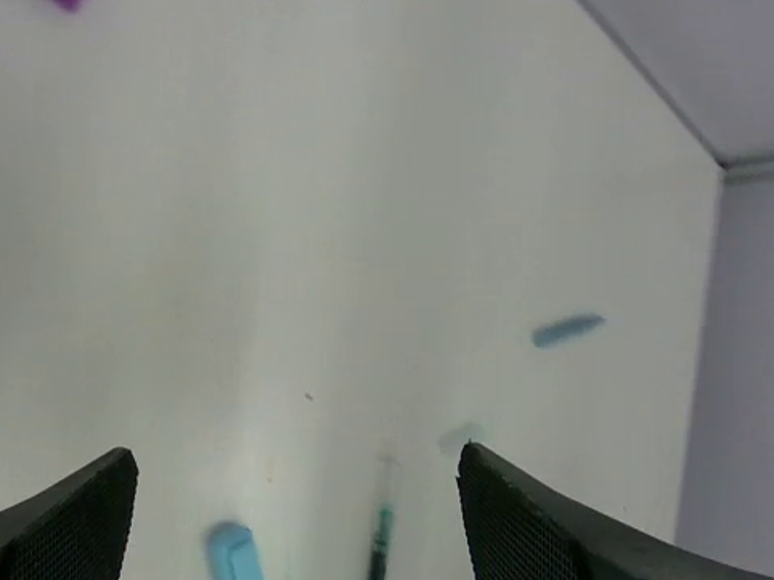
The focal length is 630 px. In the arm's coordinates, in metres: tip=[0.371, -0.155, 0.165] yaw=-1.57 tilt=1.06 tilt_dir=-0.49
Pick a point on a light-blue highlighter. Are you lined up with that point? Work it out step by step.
Light-blue highlighter: at (232, 547)
Spot straight below the gripper: (64, 426)
Error right in the picture ≈ 0.077 m
Error up in the picture ≈ -0.062 m
Picture right, in the arm's axes = (cos(yaw), sin(yaw)) = (cos(-1.57), sin(-1.57)) = (0.001, -1.000)
Picture up, in the arm's axes = (-sin(yaw), cos(yaw)) = (1.000, 0.001)
Move = error right × picture right + error up × picture up = 0.077 × (0.001, -1.000) + (-0.062) × (1.000, 0.001) = (-0.062, -0.077) m
Target = tip + move = (0.371, -0.155) + (-0.062, -0.077) = (0.309, -0.232) m
Distance to move = √((-0.062)² + (-0.077)²) = 0.099 m
Lined up (within 0.02 m)? 0.099 ≥ 0.02, so no
